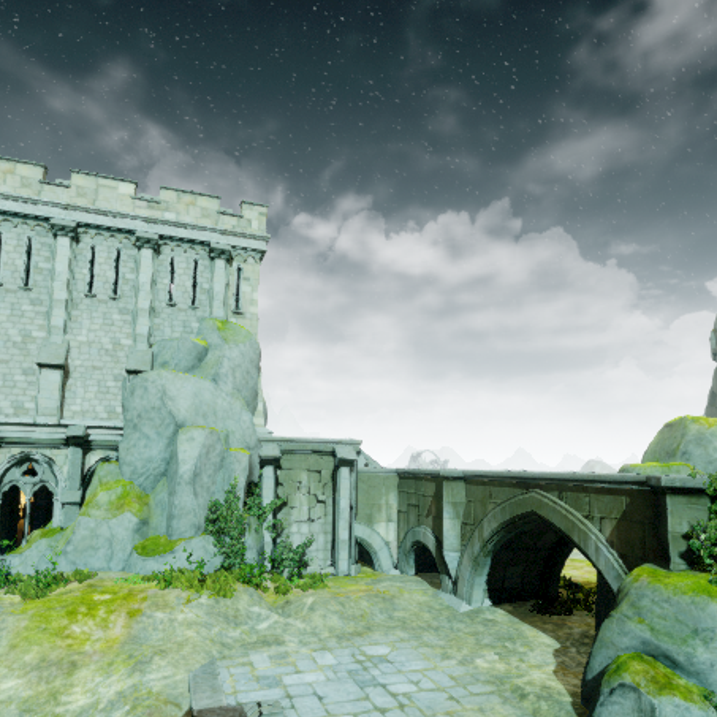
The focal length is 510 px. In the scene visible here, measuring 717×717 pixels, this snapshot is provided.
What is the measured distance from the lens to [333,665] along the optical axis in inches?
478

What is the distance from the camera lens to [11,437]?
18.6 meters

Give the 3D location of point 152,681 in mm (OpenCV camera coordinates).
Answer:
(-4791, 7530, 10798)

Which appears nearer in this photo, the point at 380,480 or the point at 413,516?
the point at 413,516

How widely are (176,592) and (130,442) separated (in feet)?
23.1

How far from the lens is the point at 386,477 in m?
23.9

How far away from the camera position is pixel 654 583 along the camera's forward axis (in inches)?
395

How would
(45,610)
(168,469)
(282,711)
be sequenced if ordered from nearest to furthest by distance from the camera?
(282,711) → (45,610) → (168,469)

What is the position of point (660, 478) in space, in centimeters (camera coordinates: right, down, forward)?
(644, 264, 1086)

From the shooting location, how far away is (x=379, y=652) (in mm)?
13097

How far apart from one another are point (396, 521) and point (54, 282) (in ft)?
59.6

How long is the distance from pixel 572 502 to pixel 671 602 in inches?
172

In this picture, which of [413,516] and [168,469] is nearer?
[168,469]

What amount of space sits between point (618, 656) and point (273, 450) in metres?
14.9

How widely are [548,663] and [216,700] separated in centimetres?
849

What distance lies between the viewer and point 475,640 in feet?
47.1

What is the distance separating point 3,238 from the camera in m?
20.5

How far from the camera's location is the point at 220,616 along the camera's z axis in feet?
47.2

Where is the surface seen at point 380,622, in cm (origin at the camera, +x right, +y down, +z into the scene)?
(71, 871, 1573)

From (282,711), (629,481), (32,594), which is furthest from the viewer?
(32,594)

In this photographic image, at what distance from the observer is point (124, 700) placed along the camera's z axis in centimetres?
1026

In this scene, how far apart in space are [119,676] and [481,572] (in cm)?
1203

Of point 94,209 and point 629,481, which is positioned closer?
point 629,481
